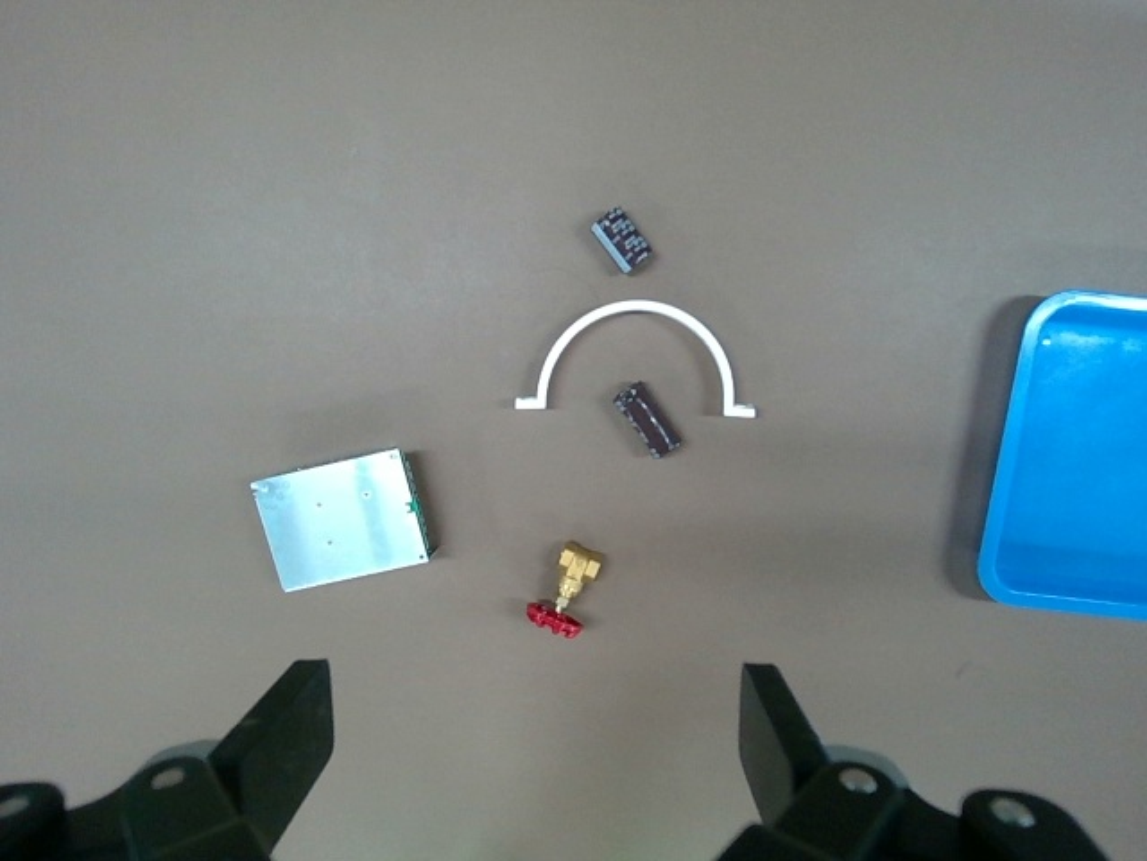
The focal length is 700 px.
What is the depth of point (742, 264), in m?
0.576
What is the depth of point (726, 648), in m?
0.625
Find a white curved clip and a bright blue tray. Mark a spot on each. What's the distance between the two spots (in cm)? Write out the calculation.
White curved clip: pixel (635, 305), depth ≈ 56.4 cm
Bright blue tray: pixel (1065, 533), depth ≈ 60.1 cm
Offset across the image ≈ 42.5 cm
Depth offset = 60.1 − 56.4 = 3.7 cm
Total distance = √(offset across the image² + depth offset²) = √(42.5² + 3.7²) = 42.7 cm
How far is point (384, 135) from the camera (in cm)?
56.7
